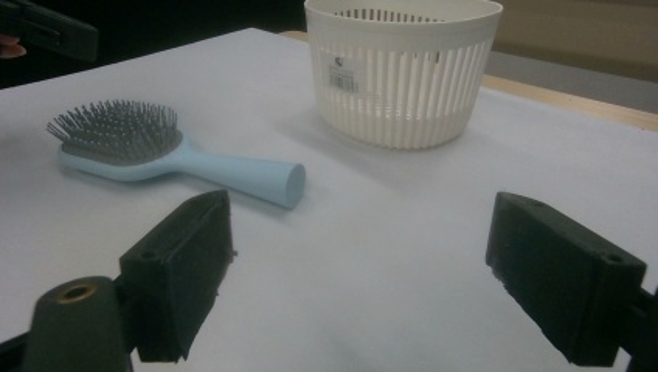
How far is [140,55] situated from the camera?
0.58 m

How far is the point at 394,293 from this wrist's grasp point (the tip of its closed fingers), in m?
0.09

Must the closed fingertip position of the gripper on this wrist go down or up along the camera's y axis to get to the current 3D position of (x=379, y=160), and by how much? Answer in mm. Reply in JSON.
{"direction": "up", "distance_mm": 27}

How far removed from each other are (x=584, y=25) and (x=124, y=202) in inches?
62.44

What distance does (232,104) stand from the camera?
0.36m

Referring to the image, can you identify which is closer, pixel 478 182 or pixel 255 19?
pixel 478 182

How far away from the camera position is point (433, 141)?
0.28 m

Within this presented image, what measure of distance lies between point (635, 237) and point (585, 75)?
4.649 feet

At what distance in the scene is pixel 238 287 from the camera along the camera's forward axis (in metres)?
0.19

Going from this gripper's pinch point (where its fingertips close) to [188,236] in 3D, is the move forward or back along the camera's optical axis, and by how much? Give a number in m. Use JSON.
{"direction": "back", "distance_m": 0.041}

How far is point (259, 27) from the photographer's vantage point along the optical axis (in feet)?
2.35

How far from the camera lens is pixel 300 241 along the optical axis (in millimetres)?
214

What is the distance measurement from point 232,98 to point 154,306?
1.129 feet

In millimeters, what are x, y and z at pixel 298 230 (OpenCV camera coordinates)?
(-19, 29, 221)

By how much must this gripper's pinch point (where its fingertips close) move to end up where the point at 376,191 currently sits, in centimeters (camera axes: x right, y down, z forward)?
(2.6, -0.2, 13.7)

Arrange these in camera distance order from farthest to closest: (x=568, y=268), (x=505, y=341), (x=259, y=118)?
(x=259, y=118) > (x=505, y=341) > (x=568, y=268)

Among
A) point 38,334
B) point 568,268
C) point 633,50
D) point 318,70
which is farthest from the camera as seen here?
point 633,50

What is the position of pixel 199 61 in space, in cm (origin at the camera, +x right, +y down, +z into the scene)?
(-18.1, -17.5, 47.2)

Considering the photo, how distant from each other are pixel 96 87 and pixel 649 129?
60.2cm

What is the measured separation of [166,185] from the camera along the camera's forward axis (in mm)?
261

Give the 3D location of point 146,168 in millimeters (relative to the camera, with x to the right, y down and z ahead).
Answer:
(-140, -13, 258)

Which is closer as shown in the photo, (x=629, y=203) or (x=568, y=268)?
(x=568, y=268)

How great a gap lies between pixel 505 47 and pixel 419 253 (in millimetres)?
1572

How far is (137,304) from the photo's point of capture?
6.4cm

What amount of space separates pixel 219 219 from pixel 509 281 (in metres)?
0.08

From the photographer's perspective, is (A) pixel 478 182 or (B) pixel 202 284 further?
(A) pixel 478 182

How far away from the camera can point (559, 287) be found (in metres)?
0.07
